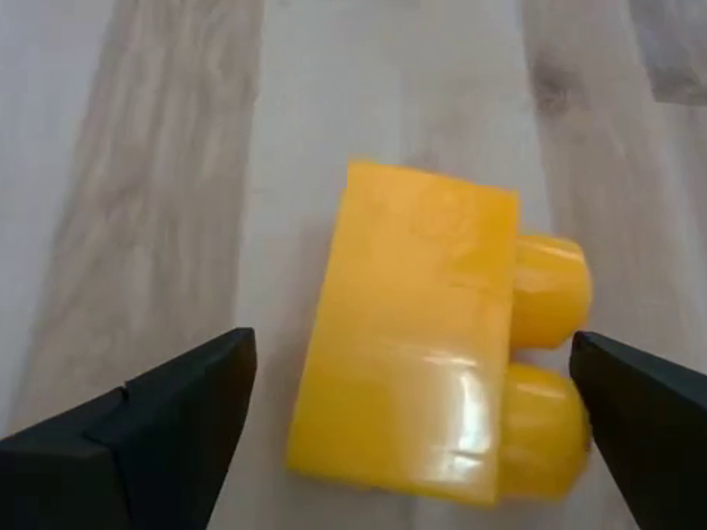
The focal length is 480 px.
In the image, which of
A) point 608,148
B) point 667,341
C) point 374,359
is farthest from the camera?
point 608,148

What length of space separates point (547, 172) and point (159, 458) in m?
0.127

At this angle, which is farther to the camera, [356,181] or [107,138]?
[107,138]

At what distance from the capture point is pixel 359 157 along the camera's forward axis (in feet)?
0.460

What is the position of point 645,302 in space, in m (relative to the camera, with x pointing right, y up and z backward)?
(0.081, -0.011, -0.131)

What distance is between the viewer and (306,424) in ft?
0.276

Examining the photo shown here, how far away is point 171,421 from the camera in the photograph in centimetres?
7.2

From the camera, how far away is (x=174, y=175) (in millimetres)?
133

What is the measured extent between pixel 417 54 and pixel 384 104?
0.079 ft

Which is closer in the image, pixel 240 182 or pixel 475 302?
pixel 475 302

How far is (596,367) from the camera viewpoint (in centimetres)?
9.4

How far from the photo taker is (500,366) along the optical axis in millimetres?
89

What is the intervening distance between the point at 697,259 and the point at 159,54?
17.2cm

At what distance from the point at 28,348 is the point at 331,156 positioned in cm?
9.0

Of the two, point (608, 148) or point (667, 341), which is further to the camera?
point (608, 148)

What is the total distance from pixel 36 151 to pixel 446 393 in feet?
0.408

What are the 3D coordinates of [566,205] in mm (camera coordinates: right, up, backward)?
(63, 18, -140)

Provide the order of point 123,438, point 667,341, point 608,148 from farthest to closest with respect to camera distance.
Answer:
point 608,148 → point 667,341 → point 123,438

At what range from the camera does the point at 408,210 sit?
3.90 inches

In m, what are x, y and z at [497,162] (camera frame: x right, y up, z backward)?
(0.043, 0.031, -0.144)

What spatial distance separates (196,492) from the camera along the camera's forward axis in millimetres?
81

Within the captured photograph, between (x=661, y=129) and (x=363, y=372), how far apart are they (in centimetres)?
13.5

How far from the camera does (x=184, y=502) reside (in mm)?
77
